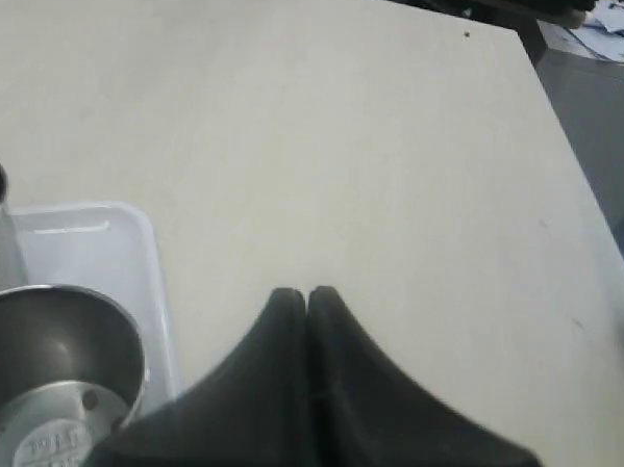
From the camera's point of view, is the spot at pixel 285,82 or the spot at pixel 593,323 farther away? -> My answer is the spot at pixel 285,82.
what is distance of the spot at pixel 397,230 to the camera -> It's roughly 39.7 cm from the lens.
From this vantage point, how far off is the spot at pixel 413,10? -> It's roughly 70.4 cm from the lens.
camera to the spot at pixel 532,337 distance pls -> Somewhere near 35.0 cm.
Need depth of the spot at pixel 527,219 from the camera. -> Its depth is about 43.5 cm.
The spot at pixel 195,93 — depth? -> It's about 47.1 cm away.
